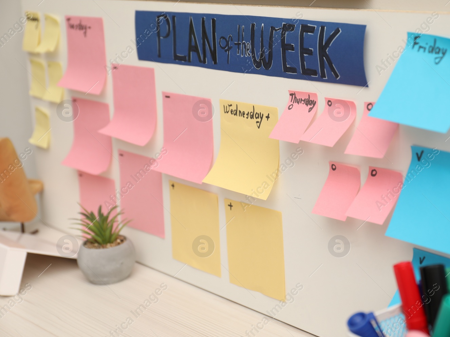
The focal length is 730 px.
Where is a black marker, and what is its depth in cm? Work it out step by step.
Pixel: (433, 289)
Edge pixels: (432, 325), (434, 264)
Size in pixels = sqrt((434 - 432)**2 + (325 - 264)**2) = 61 px
Physical size ~ 3.9 cm
Depth = focal length * physical size / size in pixels = 730 * 3.9 / 61 = 46.7 cm
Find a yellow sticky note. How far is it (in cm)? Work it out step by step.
Pixel: (256, 248)
Edge pixels: (243, 202), (268, 296)
Size in pixels = sqrt((268 - 243)**2 + (296 - 202)**2) = 97 px
Physical size ~ 8.7 cm
Depth = focal length * physical size / size in pixels = 730 * 8.7 / 97 = 65.5 cm
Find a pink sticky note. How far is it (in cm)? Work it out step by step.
Pixel: (187, 137)
Edge pixels: (186, 95), (189, 180)
Size in pixels = sqrt((189 - 186)**2 + (180 - 95)**2) = 85 px
Physical size ~ 8.1 cm
Depth = focal length * physical size / size in pixels = 730 * 8.1 / 85 = 69.6 cm
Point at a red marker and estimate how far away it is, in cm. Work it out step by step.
Pixel: (410, 297)
Edge pixels: (400, 262), (419, 330)
Size in pixels = sqrt((419 - 400)**2 + (330 - 262)**2) = 71 px
Physical size ~ 4.6 cm
Depth = focal length * physical size / size in pixels = 730 * 4.6 / 71 = 47.3 cm
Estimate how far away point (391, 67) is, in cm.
53.5
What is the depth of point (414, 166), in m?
0.539
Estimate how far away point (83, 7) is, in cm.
75.3
